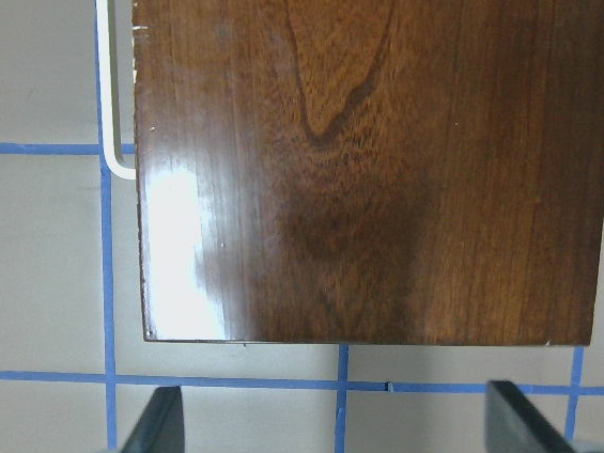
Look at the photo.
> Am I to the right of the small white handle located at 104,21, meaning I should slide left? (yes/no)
yes
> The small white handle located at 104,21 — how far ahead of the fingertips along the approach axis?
Still 17.5 centimeters.
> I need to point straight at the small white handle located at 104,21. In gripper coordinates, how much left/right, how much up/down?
Shift 13.3 centimeters to the left and 16.3 centimeters up.
